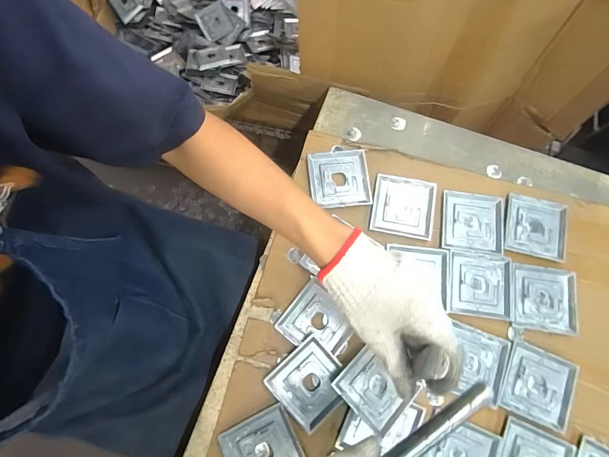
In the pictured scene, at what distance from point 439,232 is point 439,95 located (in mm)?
302

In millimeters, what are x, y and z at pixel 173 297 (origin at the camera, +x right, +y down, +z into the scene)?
(-185, 98, 463)

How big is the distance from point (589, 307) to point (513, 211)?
17.0 cm

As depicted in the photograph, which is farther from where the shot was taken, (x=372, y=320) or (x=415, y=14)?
(x=415, y=14)

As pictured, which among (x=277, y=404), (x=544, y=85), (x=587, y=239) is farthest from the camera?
(x=544, y=85)

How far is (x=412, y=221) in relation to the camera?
0.492 meters

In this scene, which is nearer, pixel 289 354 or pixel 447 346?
pixel 447 346

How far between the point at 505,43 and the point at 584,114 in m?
0.194

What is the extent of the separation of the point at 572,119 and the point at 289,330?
24.24 inches

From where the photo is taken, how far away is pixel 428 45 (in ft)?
1.773

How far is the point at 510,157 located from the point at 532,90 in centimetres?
20.6

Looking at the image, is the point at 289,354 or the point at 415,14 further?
the point at 415,14

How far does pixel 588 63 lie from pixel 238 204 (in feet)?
1.998

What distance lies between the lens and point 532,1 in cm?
46.4

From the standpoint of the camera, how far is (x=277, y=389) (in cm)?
42.3

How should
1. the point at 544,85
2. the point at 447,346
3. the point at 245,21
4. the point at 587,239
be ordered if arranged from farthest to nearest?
the point at 245,21, the point at 544,85, the point at 587,239, the point at 447,346

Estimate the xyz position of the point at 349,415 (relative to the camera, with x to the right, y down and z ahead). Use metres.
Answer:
(0.059, 0.246, 0.430)

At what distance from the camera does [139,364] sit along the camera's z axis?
44.5 cm

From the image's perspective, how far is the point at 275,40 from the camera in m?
0.964

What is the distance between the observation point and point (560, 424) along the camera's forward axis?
0.429 meters

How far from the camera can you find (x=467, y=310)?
0.461 metres

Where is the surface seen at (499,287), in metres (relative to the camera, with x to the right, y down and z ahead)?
(0.282, 0.086, 0.471)

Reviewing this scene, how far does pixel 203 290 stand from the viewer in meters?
0.477
